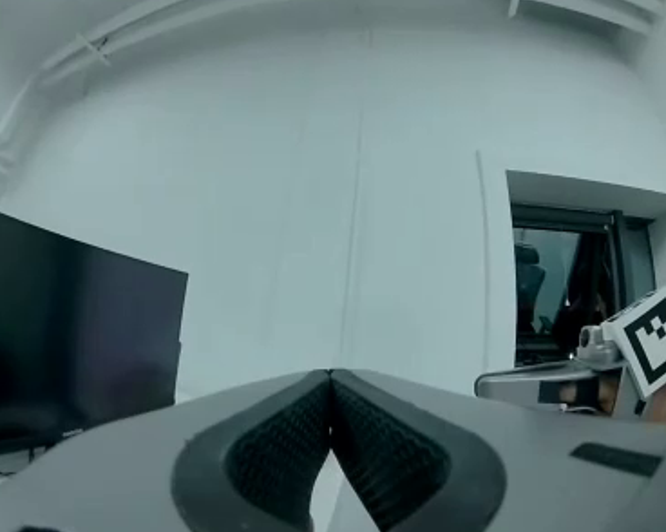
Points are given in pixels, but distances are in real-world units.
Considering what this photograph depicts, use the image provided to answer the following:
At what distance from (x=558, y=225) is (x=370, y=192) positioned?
1.008m

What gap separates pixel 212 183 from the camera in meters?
1.216

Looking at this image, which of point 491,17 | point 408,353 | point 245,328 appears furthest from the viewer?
point 491,17

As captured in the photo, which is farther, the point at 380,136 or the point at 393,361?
the point at 380,136

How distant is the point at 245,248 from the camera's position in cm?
111.6

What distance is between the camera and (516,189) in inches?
41.10

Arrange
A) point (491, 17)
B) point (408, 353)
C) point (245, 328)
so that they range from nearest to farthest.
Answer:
point (408, 353)
point (245, 328)
point (491, 17)

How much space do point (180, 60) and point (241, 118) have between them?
1.010m

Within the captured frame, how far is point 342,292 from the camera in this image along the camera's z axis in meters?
1.005

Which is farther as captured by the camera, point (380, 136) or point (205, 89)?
point (205, 89)

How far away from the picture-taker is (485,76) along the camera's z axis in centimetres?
107.2

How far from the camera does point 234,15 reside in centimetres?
148.7

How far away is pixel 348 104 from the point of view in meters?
1.162

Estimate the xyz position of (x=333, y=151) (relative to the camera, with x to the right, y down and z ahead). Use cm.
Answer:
(0.4, -50.2, 112.3)

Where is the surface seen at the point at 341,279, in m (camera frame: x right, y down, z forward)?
(0.030, 0.051, 1.014)

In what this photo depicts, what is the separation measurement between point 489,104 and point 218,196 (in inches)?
53.50

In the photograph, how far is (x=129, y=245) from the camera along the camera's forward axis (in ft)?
4.098

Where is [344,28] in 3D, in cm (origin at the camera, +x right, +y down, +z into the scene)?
(7.4, -143.2, 129.1)

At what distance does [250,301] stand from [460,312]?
0.791m

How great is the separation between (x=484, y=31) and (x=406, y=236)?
1392 millimetres

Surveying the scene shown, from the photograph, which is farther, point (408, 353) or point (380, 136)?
point (380, 136)

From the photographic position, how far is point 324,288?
102.0 cm

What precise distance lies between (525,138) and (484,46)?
661mm
